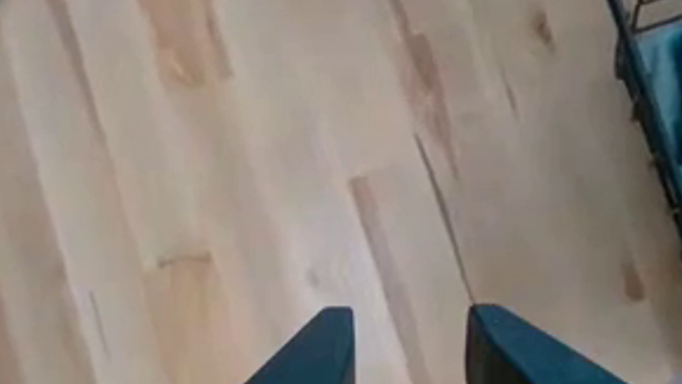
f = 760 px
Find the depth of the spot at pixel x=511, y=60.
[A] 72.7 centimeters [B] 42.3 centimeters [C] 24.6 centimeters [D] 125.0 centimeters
[B]
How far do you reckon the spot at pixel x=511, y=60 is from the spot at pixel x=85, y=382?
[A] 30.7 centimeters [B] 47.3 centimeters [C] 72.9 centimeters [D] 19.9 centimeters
[A]
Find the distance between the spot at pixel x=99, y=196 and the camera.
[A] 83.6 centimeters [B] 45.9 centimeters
[B]
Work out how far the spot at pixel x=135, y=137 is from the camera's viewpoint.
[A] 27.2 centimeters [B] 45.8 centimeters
[B]
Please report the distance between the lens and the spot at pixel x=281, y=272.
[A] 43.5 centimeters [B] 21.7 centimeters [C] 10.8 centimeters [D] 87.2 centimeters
[A]
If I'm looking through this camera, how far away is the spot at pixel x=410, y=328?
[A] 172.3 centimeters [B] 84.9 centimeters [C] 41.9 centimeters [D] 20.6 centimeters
[C]
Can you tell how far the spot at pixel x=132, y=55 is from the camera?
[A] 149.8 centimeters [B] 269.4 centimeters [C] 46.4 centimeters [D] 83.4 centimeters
[C]
